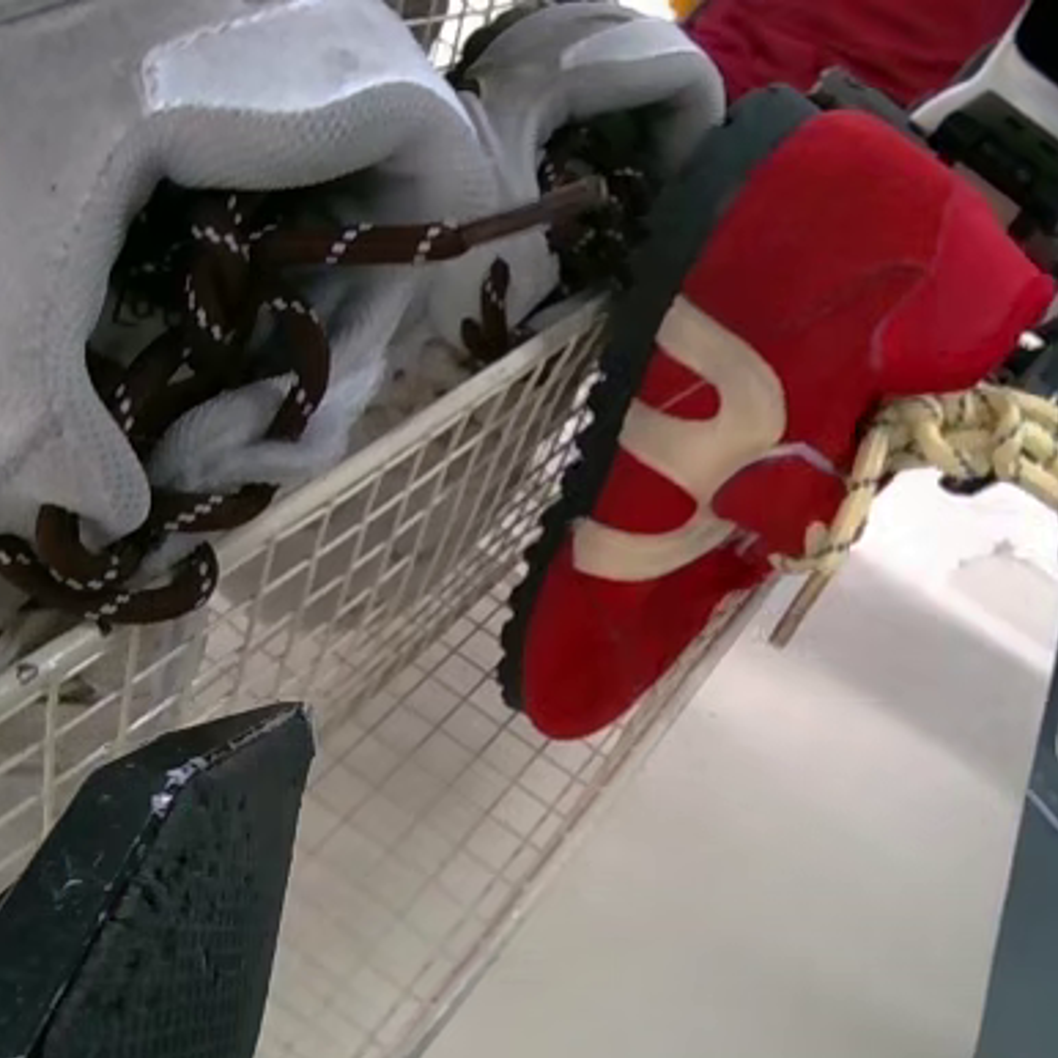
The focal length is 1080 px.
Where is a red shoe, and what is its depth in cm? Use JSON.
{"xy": [826, 275], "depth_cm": 18.8}
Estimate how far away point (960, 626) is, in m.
0.476
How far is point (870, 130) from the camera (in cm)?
18.8
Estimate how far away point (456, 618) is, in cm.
35.0
